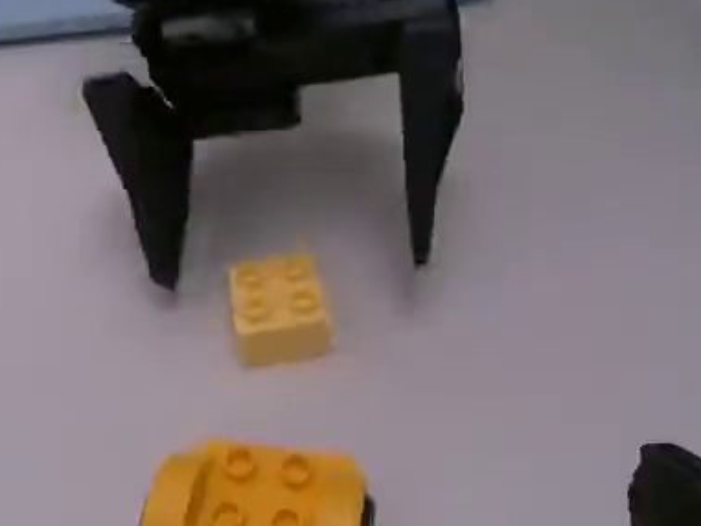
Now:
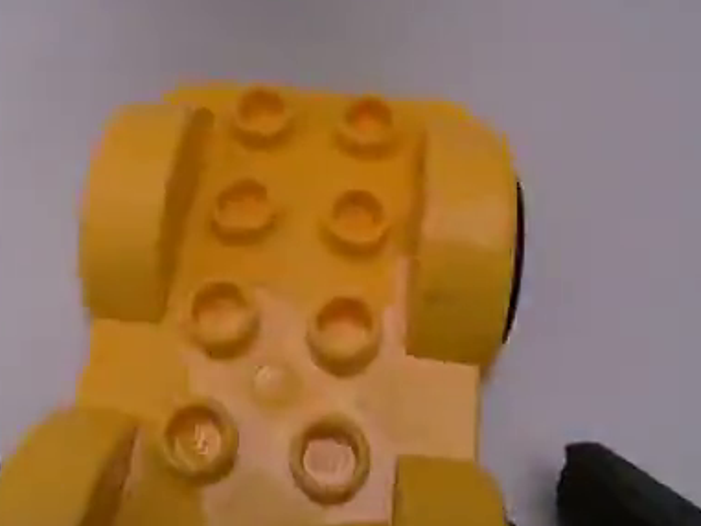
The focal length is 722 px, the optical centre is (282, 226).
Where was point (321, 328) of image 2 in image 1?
out of view
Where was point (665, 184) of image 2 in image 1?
[486, 491]
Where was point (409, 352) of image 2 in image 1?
out of view
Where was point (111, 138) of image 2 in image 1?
[159, 481]
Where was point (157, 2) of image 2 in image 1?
[184, 374]
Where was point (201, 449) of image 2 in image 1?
out of view
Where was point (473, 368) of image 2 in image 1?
out of view
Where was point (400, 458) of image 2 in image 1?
out of view
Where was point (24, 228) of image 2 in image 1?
out of view
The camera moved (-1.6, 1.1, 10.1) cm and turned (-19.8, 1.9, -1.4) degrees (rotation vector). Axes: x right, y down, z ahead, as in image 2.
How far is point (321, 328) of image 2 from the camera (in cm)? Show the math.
Match in image 1: out of view, so can't triangulate
Estimated depth ≈ 8.9 cm
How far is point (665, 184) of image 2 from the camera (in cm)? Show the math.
Match in image 1: (486, 491)
Lens distortion: small
With the camera's turn undone = (486, 491) rotated by (19.8, -1.9, 1.4) degrees = (445, 234)
Shift in x = 445 - 665 = -220 px
Pixels from centre = 445 - 282 = 163 px
Depth = (focal length * move right - pixels from centre * move ahead) / shift = (722 * (-1.6) - 163 * 10.1) / (-220) = (-1155.2 - 1646.3) / (-220) = -2801.5 / (-220) = 12.7 cm
